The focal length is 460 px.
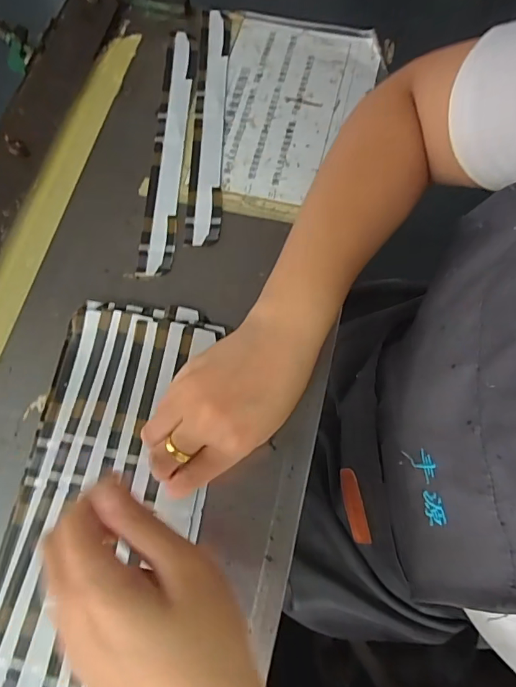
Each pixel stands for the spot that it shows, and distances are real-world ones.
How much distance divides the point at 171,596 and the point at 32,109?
0.403 metres

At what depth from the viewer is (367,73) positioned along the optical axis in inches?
16.88

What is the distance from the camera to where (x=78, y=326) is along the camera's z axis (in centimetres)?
34.3

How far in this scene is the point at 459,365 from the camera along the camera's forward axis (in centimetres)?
22.8

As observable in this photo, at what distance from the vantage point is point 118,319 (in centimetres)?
34.2

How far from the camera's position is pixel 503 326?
0.200m

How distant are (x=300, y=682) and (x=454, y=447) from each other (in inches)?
35.41

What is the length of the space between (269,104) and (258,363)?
28.0 cm

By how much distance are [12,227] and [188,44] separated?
246mm

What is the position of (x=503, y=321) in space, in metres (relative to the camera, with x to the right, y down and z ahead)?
(0.109, -0.010, 0.202)

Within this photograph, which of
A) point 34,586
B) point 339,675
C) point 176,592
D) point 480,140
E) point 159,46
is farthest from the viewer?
point 339,675

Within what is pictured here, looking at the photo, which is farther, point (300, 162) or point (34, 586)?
point (300, 162)

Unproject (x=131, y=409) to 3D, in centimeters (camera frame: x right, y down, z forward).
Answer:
(-9.2, 4.8, 33.1)

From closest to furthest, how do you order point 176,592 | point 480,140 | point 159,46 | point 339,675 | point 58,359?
point 176,592
point 480,140
point 58,359
point 159,46
point 339,675

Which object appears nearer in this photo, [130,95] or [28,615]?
[28,615]

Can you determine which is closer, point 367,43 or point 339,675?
point 367,43

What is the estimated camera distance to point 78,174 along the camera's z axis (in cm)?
39.9

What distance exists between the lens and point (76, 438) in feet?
1.057

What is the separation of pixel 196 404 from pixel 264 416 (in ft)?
0.133

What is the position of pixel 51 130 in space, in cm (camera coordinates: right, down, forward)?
(-18.2, -18.7, 40.2)

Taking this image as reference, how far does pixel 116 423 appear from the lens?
0.328 meters

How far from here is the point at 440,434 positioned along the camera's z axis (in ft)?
0.762

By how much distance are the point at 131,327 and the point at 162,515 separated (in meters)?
0.136
